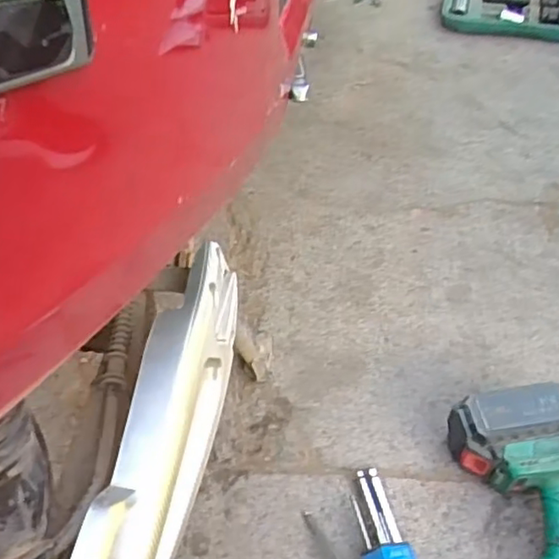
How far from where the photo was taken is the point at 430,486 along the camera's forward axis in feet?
2.10

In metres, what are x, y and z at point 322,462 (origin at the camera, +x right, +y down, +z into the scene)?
(0.044, 0.188, 0.661)

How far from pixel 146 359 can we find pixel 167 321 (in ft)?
0.09

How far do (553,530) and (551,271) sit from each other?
338 millimetres

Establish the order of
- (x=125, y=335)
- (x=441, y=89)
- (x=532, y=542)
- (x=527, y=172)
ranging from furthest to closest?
(x=441, y=89)
(x=527, y=172)
(x=532, y=542)
(x=125, y=335)

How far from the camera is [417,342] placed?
0.75m

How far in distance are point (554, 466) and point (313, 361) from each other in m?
0.27

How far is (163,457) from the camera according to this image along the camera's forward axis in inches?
13.86

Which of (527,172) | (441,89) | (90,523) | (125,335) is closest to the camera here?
(90,523)

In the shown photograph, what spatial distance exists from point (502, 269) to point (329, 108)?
380 mm

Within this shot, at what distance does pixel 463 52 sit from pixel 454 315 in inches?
21.41

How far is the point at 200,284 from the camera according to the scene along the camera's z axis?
418 millimetres

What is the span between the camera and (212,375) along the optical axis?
44.2 centimetres

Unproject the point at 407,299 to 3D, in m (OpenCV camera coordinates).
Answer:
(0.155, 0.025, 0.783)

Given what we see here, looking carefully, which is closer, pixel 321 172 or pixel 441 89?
pixel 321 172

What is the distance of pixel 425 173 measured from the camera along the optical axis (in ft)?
3.00

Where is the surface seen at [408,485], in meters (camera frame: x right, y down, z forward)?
(0.128, 0.205, 0.641)

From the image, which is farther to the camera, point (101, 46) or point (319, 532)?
point (319, 532)

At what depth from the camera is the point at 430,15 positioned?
1.14m

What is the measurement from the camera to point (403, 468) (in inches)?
25.72

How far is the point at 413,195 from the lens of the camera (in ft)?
2.92

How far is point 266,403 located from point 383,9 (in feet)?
2.63

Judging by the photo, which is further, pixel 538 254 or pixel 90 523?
pixel 538 254
